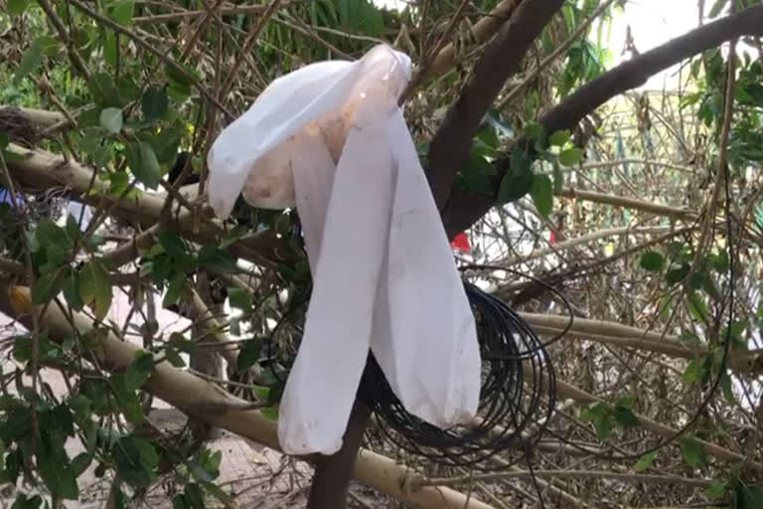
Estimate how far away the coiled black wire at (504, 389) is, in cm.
325.2
